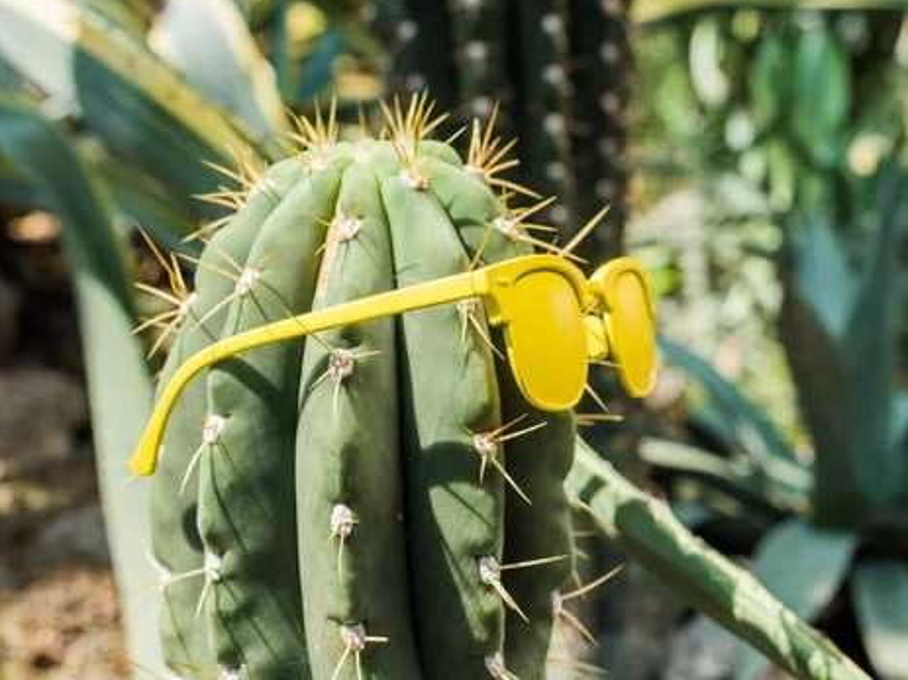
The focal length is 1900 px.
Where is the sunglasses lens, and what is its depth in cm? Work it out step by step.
Location: (548, 341)
Endpoints: (540, 273), (557, 410)
Apparent size = √((557 − 540)² + (410 − 273)²) = 138 px
Actual size ≈ 4.6 cm
Depth = focal length × actual size / apparent size = 1900 × 4.6 / 138 = 63.3 cm
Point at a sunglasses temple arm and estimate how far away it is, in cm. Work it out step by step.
Location: (291, 330)
Endpoints: (130, 463), (479, 275)
Apparent size = √((479 − 130)² + (463 − 275)²) = 396 px
Actual size ≈ 12.7 cm
Depth = focal length × actual size / apparent size = 1900 × 12.7 / 396 = 60.9 cm
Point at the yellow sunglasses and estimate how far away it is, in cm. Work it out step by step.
Location: (510, 302)
Endpoints: (165, 385), (652, 306)
Apparent size = √((652 − 165)² + (385 − 306)²) = 493 px
Actual size ≈ 16.3 cm
Depth = focal length × actual size / apparent size = 1900 × 16.3 / 493 = 62.8 cm
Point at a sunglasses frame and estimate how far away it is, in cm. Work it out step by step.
Location: (393, 306)
Endpoints: (161, 392), (640, 267)
Apparent size = √((640 − 161)² + (392 − 267)²) = 495 px
Actual size ≈ 16.0 cm
Depth = focal length × actual size / apparent size = 1900 × 16.0 / 495 = 61.4 cm
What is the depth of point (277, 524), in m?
0.63
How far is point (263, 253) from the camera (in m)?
0.64
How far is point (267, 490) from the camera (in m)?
0.63
